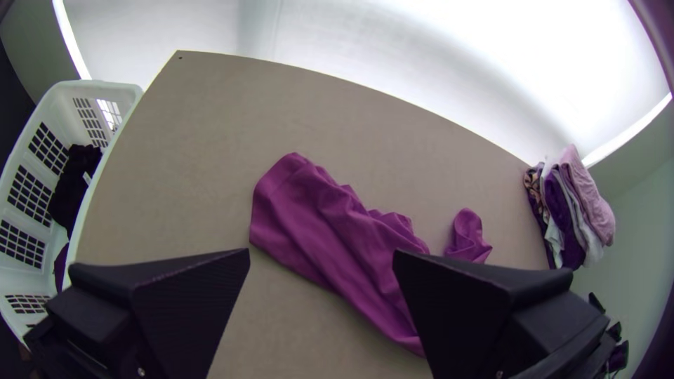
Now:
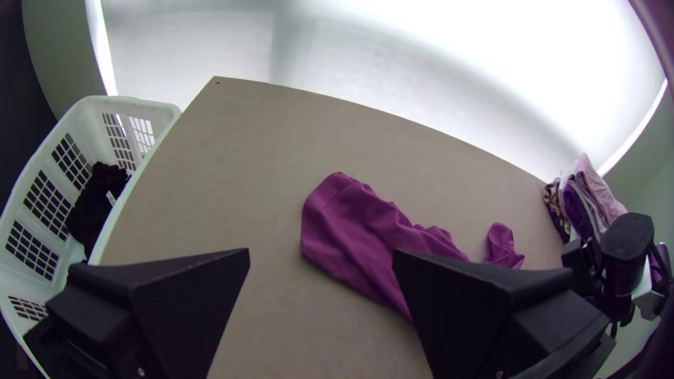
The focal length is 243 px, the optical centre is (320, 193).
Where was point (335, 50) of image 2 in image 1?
[303, 18]
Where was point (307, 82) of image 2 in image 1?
[275, 51]
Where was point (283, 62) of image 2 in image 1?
[250, 32]
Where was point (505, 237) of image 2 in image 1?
[472, 226]
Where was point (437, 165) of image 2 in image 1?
[405, 144]
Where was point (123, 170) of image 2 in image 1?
[98, 148]
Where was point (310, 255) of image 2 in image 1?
[257, 241]
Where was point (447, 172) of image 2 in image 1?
[416, 152]
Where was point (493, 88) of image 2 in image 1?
[478, 65]
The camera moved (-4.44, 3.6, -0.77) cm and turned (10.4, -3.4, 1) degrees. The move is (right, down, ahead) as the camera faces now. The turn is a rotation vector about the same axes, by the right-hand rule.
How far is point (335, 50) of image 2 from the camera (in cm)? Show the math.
Same point in image 1: (303, 18)
Lens distortion: too large to triangulate
Depth by eye ≈ 44.7 cm
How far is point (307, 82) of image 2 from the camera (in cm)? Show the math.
Same point in image 1: (275, 51)
Lens distortion: too large to triangulate
Depth by eye ≈ 51.9 cm
